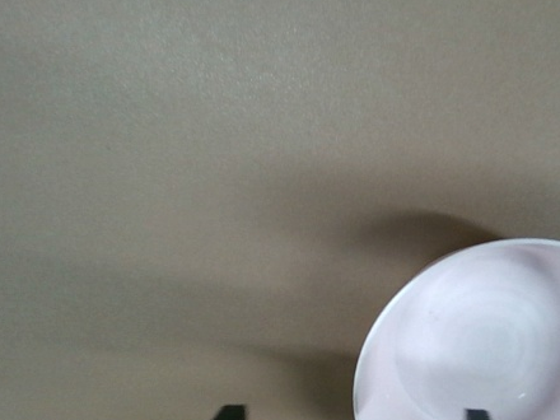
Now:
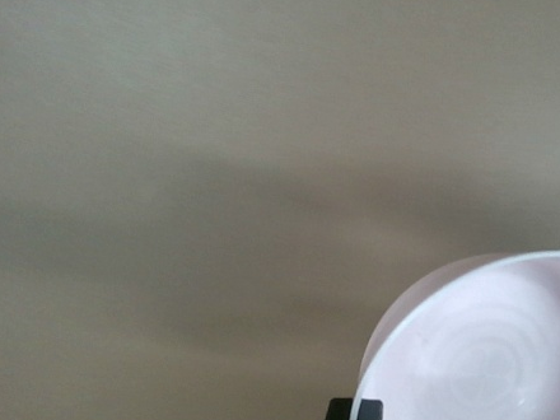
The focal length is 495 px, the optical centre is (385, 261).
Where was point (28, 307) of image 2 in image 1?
[247, 398]
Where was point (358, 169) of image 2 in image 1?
out of view
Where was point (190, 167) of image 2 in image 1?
[470, 213]
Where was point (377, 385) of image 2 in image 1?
moved
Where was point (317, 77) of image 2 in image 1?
out of view
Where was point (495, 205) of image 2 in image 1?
out of view
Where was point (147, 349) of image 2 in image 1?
out of view
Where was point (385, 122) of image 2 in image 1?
out of view
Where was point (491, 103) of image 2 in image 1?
out of view
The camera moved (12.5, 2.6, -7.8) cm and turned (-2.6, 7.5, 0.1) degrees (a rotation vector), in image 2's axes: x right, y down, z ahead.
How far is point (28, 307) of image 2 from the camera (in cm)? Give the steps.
In image 1: (247, 398)
Lens distortion: small
Corrected for the turn = (247, 398) rotated by (2.6, -7.5, -0.1) degrees = (176, 380)
Parallax in x = 176 - 28 = 148 px
Pixels from centre = 176 - 385 = -209 px
Depth = (focal length × move right - pixels from centre × move ahead) / parallax = (495 × 12.5 - (-209) × (-7.8)) / 148 = (6187.5 - 1630.2) / 148 = 4557.3 / 148 = 30.8 cm
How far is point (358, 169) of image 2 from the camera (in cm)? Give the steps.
In image 1: out of view, so can't triangulate
Depth ≈ 30.9 cm
